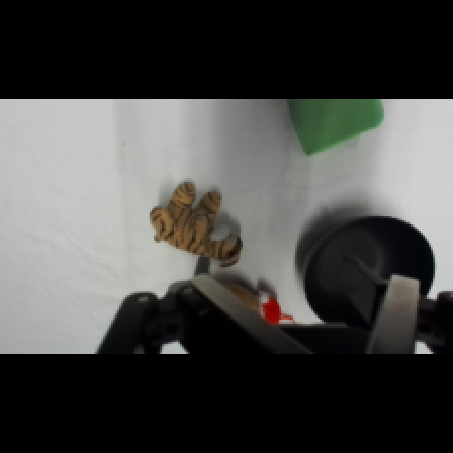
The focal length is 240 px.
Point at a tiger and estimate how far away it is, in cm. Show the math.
Location: (195, 227)
Opposite edges: (188, 252), (211, 190)
Apparent size = √((211 − 188)² + (252 − 190)²) = 66 px
Real size ≈ 9.6 cm
Distance from the camera = focal length × real size / apparent size = 240 × 9.6 / 66 = 34.9 cm
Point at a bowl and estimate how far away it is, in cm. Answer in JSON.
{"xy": [340, 247], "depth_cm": 38.3}
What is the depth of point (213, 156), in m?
0.360
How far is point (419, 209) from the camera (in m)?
0.375
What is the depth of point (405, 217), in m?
0.379
